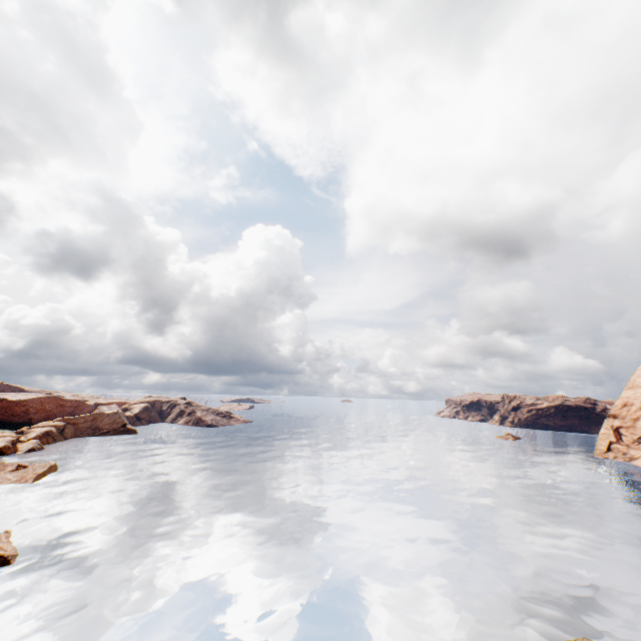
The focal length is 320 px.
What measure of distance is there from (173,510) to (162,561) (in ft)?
44.2

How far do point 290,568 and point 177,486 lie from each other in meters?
31.5

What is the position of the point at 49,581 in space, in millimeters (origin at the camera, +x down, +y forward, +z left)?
(22298, 27391, 23154)

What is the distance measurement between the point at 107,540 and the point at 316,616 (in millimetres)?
25144

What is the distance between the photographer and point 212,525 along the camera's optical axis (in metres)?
39.0

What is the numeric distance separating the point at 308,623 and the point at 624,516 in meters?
49.1

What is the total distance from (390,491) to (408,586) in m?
26.5

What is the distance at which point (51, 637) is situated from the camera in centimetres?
2145

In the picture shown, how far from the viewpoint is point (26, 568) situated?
29141 millimetres

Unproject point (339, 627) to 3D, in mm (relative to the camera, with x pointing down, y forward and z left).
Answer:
(22045, 23016, -1331)

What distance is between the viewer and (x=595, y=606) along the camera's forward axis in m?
26.0

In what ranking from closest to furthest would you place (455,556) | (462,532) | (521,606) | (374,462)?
(521,606) < (455,556) < (462,532) < (374,462)

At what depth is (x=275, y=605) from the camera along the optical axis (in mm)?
25156

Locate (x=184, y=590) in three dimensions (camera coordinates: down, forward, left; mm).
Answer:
(22436, 26641, 11281)

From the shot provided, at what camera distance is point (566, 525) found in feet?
136

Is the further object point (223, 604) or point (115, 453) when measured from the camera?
point (115, 453)

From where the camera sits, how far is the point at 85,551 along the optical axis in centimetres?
3231

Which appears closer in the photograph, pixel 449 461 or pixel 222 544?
pixel 222 544

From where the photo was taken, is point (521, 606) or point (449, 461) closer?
point (521, 606)

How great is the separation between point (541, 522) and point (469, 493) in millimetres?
12226

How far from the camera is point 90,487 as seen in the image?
51.8m

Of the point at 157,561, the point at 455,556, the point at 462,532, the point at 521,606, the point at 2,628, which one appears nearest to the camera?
the point at 2,628

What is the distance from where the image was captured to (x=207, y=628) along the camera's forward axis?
74.0 feet
